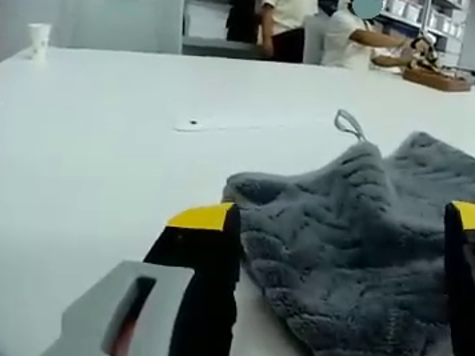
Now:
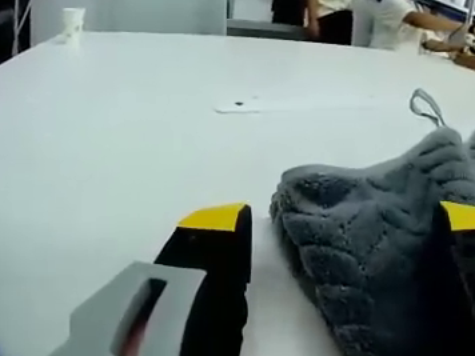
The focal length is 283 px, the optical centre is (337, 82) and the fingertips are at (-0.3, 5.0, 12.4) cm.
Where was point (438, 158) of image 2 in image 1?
[355, 166]
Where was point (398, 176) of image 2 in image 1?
[324, 181]
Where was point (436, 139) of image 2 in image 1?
[357, 151]
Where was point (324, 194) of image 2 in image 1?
[257, 194]
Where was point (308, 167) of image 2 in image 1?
[247, 174]
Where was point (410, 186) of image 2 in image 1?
[334, 189]
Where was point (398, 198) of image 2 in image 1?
[323, 198]
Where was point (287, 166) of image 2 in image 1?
[230, 173]
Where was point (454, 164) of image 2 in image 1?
[367, 171]
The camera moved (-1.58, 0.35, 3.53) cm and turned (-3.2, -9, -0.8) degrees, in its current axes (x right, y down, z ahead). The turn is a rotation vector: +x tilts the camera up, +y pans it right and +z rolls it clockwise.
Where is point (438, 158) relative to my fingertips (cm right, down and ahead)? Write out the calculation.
In image 1: (355, 166)
Lens distortion: too large to triangulate
Estimated depth ~ 14.7 cm
Right of the camera ~ 5.6 cm
Down from the camera ~ 4.2 cm
Offset = (right, down, depth) - fingertips = (5.6, 4.2, 14.7) - (-0.3, 5.0, 12.4) = (5.9, -0.8, 2.3) cm
Between the fingers? no
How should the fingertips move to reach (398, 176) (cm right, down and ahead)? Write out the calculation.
In image 1: (324, 181)
Lens distortion: too large to triangulate
Estimated depth ~ 14.6 cm
Right of the camera ~ 3.3 cm
Down from the camera ~ 5.2 cm
Offset = (right, down, depth) - fingertips = (3.3, 5.2, 14.6) - (-0.3, 5.0, 12.4) = (3.6, 0.2, 2.2) cm
Between the fingers? no
